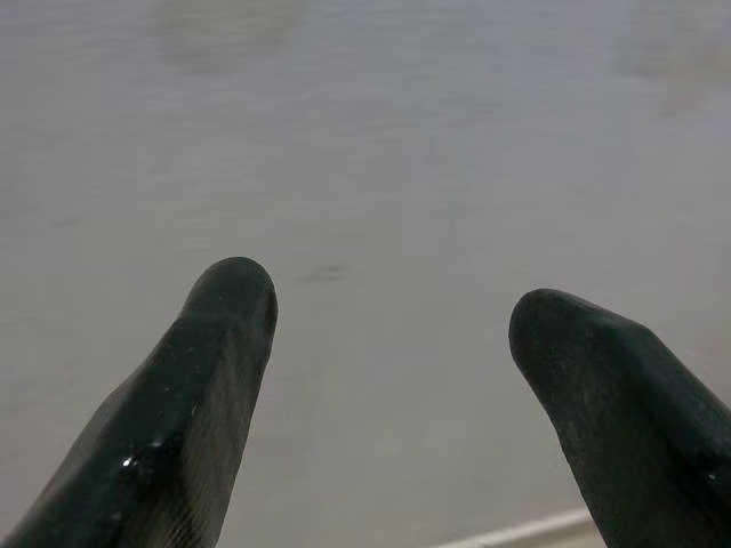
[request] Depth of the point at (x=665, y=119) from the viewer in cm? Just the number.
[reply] 31.4
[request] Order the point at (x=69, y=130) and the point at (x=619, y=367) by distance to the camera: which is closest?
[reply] point at (x=619, y=367)
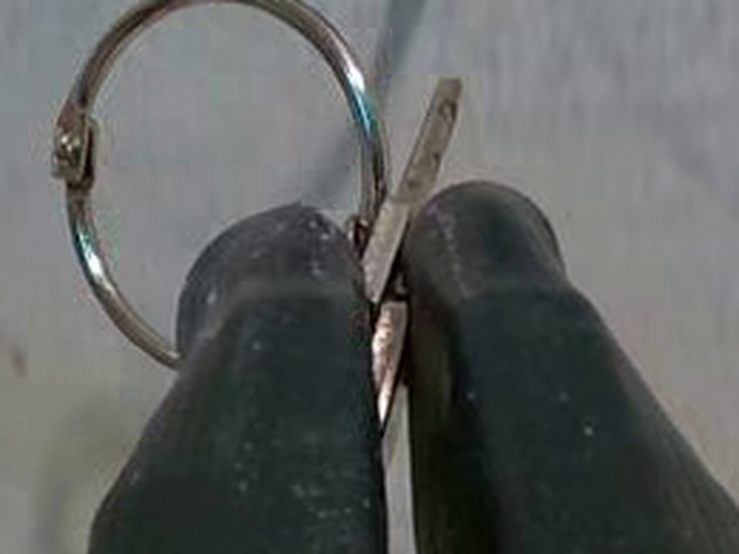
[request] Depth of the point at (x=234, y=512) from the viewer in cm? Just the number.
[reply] 6.1
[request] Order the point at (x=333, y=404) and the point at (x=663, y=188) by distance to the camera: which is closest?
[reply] point at (x=333, y=404)
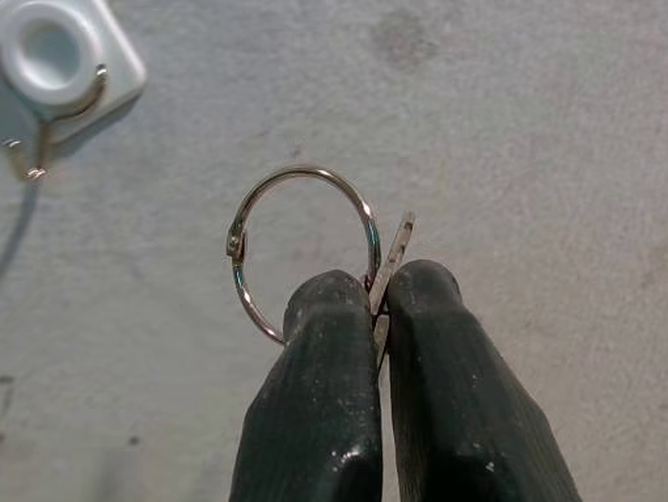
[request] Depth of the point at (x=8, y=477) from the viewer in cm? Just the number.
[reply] 21.0
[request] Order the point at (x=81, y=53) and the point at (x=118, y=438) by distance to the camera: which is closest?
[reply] point at (x=81, y=53)
